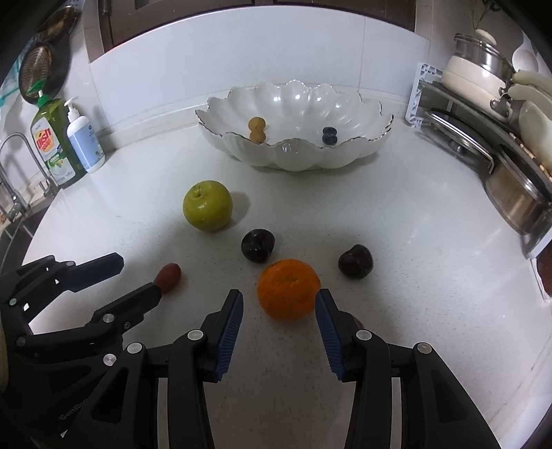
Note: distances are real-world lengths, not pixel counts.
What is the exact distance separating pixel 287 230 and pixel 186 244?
0.10 m

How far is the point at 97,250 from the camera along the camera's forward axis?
196 millimetres

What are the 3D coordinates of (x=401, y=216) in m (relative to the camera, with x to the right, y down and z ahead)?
(0.140, -0.024, 0.215)

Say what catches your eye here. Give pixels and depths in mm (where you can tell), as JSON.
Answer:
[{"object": "faucet", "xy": [19, 203]}, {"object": "orange", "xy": [287, 288], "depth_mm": 136}]

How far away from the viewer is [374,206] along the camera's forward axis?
22.4 centimetres

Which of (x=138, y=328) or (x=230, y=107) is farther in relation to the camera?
(x=230, y=107)

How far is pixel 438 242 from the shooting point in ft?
0.62

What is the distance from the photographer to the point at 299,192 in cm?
23.9

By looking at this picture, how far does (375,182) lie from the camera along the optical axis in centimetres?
25.0

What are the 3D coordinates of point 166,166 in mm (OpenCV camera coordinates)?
(-179, -112, 291)

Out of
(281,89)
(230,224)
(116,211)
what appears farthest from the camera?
(281,89)

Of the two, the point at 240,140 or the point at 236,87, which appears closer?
the point at 240,140

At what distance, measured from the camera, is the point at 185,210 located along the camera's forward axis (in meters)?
0.18

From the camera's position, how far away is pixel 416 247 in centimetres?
18.8

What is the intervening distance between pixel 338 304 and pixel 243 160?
0.611 feet

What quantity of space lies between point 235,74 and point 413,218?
15.96 inches

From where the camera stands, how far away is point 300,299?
5.29 inches

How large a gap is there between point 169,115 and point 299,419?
0.53 metres
